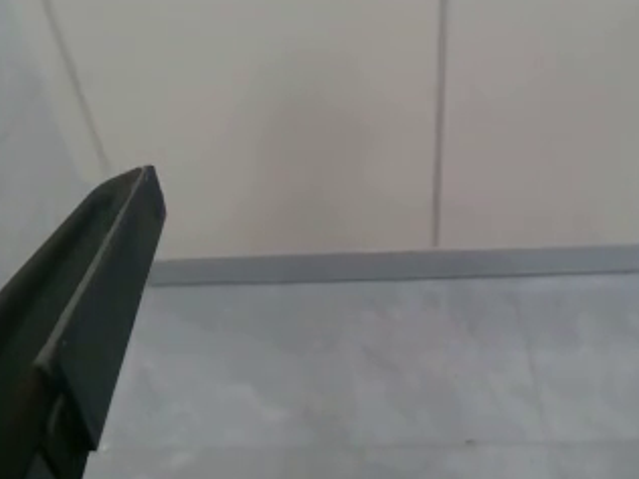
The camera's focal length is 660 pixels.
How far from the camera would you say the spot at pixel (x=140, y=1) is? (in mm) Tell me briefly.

The distance from the camera to the spot at pixel (x=140, y=1) is 646 mm.

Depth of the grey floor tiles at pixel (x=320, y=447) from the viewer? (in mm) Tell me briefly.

The grey floor tiles at pixel (x=320, y=447) is at a depth of 805 mm.

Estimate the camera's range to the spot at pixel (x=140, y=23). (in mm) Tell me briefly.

The z-distance from the camera to the spot at pixel (x=140, y=23) is 663 mm.

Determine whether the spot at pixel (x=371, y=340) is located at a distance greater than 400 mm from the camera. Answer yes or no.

Yes

